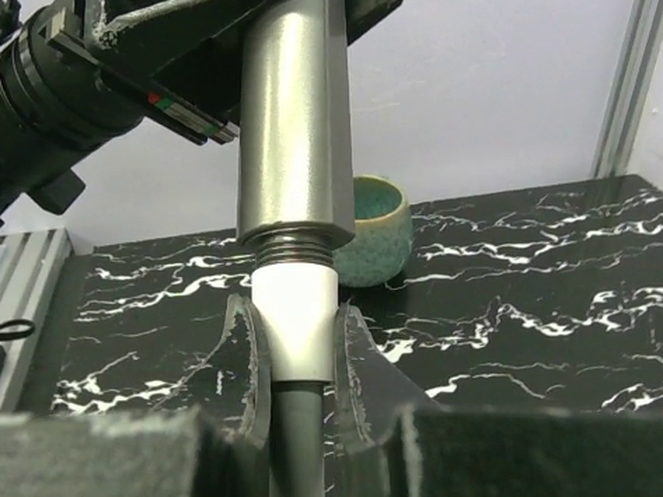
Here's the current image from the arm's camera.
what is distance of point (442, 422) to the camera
Roughly 34mm from the viewpoint.

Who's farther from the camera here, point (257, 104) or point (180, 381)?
Looks like point (180, 381).

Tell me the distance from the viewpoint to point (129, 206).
Roughly 662mm from the viewpoint.

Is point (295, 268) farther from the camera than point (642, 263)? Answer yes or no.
No.

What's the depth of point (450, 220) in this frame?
Estimated at 659mm.

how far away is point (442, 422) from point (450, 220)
640mm or so.

